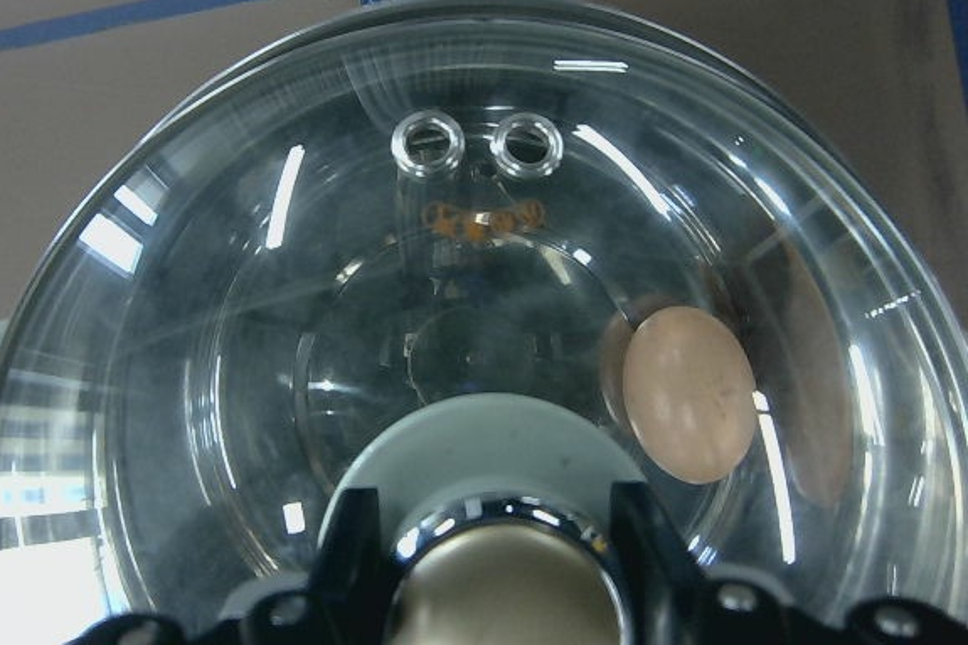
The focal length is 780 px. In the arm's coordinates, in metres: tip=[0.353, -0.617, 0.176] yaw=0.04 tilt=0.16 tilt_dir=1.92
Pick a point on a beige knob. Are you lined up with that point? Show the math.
Beige knob: pixel (500, 585)
Spot straight below the gripper: (492, 528)
Gap right in the image ≈ 0.001 m
Gap up in the image ≈ 0.000 m
Image right, in the arm's axes = (cos(yaw), sin(yaw)) = (cos(0.04), sin(0.04)) = (0.999, 0.040)
Image up, in the arm's axes = (-sin(yaw), cos(yaw)) = (-0.040, 0.999)
Move = gap right · image right + gap up · image up = 0.001 · (0.999, 0.040) + 0.000 · (-0.040, 0.999) = (0.001, 0.000) m
Target = tip + move = (0.353, -0.617) + (0.001, 0.000) = (0.354, -0.617) m
Distance to move = √(0.001² + 0.000²) = 0.001 m
Lined up (within 0.02 m)? 0.001 < 0.02, so yes
